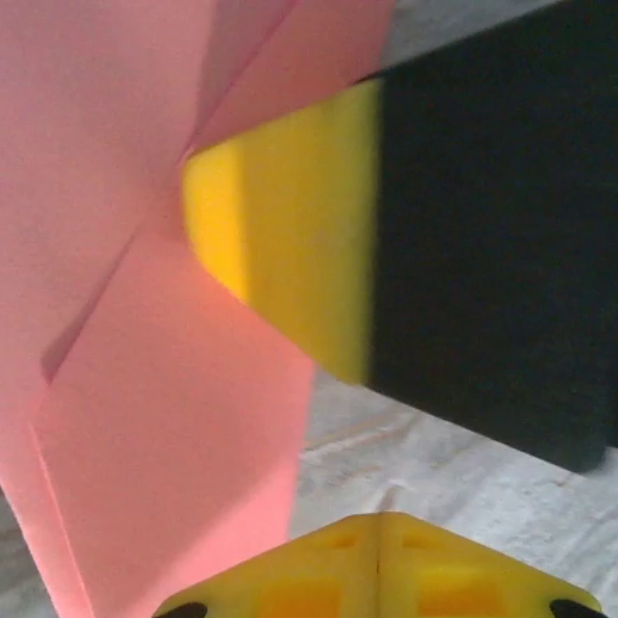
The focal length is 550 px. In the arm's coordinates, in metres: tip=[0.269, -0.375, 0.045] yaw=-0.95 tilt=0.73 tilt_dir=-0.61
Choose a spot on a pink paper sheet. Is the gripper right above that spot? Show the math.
Pink paper sheet: pixel (55, 111)
Going straight down, the gripper lands at: (287, 483)
Error right in the picture ≈ -0.035 m
Error up in the picture ≈ 0.069 m
Picture right, in the arm's axes = (cos(yaw), sin(yaw)) = (cos(-0.95), sin(-0.95)) = (0.582, -0.813)
Picture up, in the arm's axes = (-sin(yaw), cos(yaw)) = (0.813, 0.582)
Move = error right × picture right + error up × picture up = -0.035 × (0.582, -0.813) + 0.069 × (0.813, 0.582) = (0.036, 0.069) m
Target = tip + move = (0.269, -0.375) + (0.036, 0.069) = (0.305, -0.306) m
Length of the move = √(0.036² + 0.069²) = 0.078 m
Lined up (within 0.02 m)? 0.078 ≥ 0.02, so no
